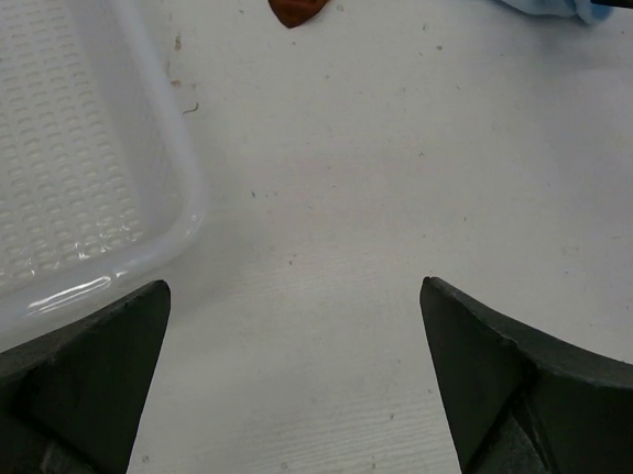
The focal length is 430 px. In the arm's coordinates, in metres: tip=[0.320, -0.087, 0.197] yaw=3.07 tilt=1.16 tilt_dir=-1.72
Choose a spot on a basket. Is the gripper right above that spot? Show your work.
Basket: pixel (59, 167)
Going straight down, the gripper lands at: (261, 321)
Offset right in the picture ~ -0.157 m
Offset up in the picture ~ 0.110 m
Picture right, in the arm's axes = (cos(yaw), sin(yaw)) = (cos(3.07), sin(3.07)) = (-0.997, 0.072)
Picture up, in the arm's axes = (-sin(yaw), cos(yaw)) = (-0.072, -0.997)
Move = offset right * picture right + offset up * picture up = -0.157 * (-0.997, 0.072) + 0.110 * (-0.072, -0.997) = (0.149, -0.121) m
New position = tip + move = (0.320, -0.087) + (0.149, -0.121) = (0.469, -0.208) m
Length of the move = sqrt(0.149**2 + (-0.121)**2) = 0.192 m
Lined up (within 0.02 m)? 0.192 >= 0.02, so no
